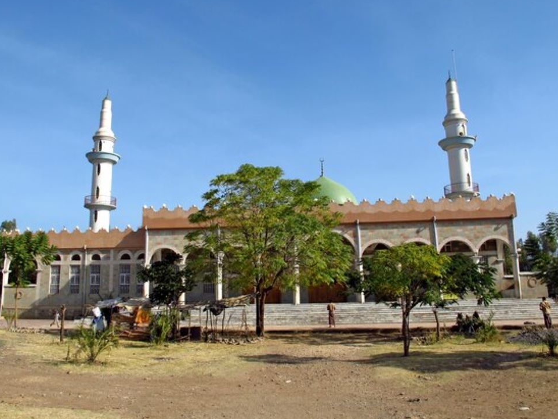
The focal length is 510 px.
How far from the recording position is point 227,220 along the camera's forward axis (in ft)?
67.3

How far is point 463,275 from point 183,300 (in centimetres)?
1871

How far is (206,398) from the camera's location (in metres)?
9.41

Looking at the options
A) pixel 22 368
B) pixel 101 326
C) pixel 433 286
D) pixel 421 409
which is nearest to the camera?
pixel 421 409

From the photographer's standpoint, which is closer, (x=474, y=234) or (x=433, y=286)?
(x=433, y=286)

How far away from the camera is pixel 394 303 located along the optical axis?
1691 centimetres

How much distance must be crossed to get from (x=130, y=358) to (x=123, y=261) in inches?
803

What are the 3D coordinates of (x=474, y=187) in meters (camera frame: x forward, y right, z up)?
(38.19, 14.42, 1.60)

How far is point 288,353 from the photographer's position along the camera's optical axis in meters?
15.7

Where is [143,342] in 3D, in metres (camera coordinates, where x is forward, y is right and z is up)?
(18.11, -4.80, -4.72)

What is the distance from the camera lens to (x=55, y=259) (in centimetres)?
3350

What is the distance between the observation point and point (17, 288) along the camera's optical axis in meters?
24.4

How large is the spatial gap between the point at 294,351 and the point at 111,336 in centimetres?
552

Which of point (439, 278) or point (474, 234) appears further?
point (474, 234)

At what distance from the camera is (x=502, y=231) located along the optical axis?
3168cm

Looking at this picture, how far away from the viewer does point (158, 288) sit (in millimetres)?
22848

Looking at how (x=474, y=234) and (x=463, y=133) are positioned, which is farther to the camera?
(x=463, y=133)

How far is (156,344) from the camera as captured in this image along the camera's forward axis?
682 inches

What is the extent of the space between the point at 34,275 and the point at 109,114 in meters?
14.0

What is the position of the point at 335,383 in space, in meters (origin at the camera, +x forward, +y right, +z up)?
(10.70, 1.17, -3.63)

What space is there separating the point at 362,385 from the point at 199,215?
1192 centimetres

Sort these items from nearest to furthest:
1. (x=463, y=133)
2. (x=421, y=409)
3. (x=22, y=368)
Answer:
(x=421, y=409) → (x=22, y=368) → (x=463, y=133)

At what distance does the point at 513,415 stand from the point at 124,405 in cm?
609
